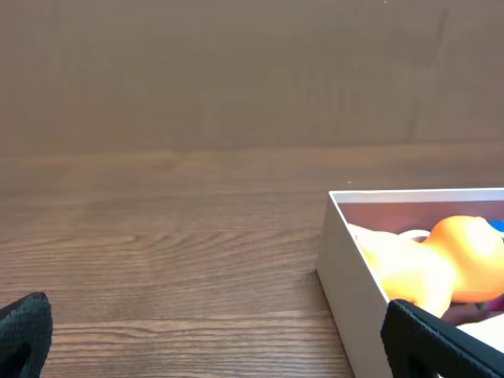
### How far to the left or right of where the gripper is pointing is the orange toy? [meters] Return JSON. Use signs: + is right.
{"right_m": 0.179}

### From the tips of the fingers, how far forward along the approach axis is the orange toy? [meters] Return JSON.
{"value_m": 0.132}

